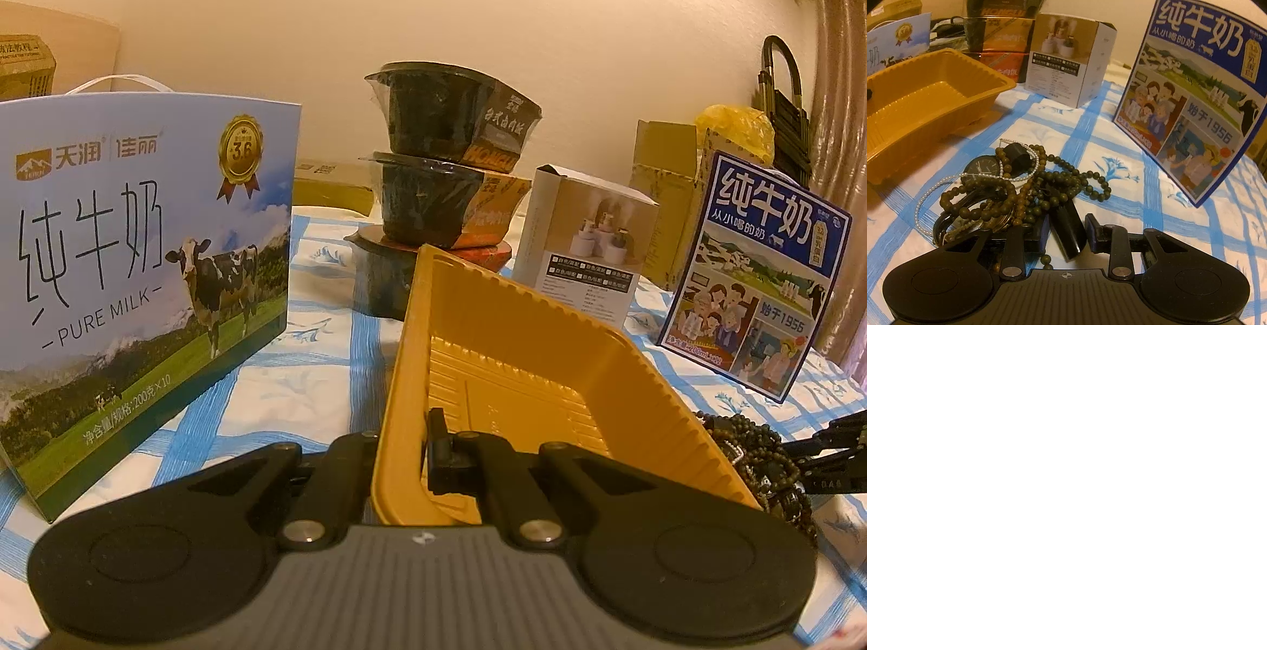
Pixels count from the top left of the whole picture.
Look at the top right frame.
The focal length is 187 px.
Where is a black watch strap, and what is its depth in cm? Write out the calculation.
Location: (1067, 225)
Edges: (1058, 206), (1079, 253)
Apparent span = √((1079 − 1058)² + (253 − 206)²) = 51 px
Actual span ≈ 4.2 cm
Depth = focal length × actual span ÷ apparent span = 187 × 4.2 ÷ 51 = 15.4 cm
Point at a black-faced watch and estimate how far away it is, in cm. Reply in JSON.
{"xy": [983, 166], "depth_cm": 17.9}
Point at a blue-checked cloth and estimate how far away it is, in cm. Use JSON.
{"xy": [1117, 150], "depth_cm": 27.7}
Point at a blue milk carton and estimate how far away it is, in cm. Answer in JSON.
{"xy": [1204, 87], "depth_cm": 17.9}
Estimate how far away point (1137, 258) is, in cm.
14.7
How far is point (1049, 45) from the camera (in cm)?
29.9
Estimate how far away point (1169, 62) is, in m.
0.212
